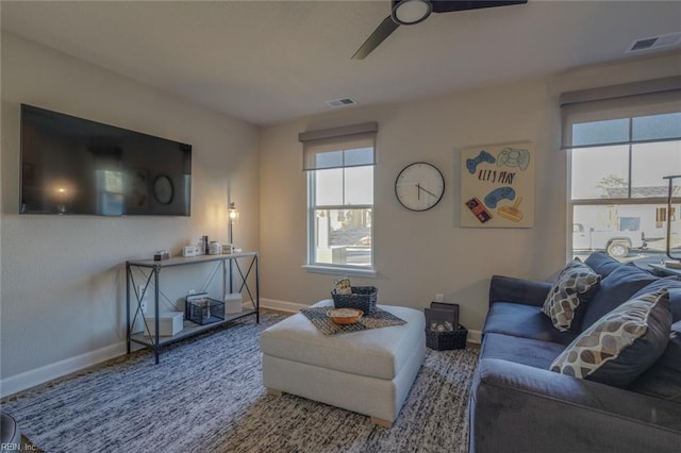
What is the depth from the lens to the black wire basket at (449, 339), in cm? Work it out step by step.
Edges: (426, 340), (467, 336)
Physical span across the view ~ 38.2 cm
Apparent span = sqrt((467 - 426)**2 + (340 - 336)**2) = 41 px
Focal length ~ 320 px
Depth = focal length * physical span / apparent span = 320 * 38.2 / 41 = 298.1 cm
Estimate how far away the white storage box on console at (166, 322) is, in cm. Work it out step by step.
Edges: (146, 323), (183, 323)
Physical span across the view ~ 33.8 cm
Apparent span = 183 - 146 = 37 px
Depth = focal length * physical span / apparent span = 320 * 33.8 / 37 = 292.3 cm
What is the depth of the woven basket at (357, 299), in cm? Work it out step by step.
Edges: (332, 299), (377, 299)
Physical span across the view ~ 33.9 cm
Apparent span = 377 - 332 = 45 px
Depth = focal length * physical span / apparent span = 320 * 33.9 / 45 = 241.1 cm
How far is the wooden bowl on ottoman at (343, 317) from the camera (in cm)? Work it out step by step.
Edges: (328, 315), (362, 315)
Physical span across the view ~ 23.6 cm
Apparent span = 362 - 328 = 34 px
Depth = focal length * physical span / apparent span = 320 * 23.6 / 34 = 222.1 cm
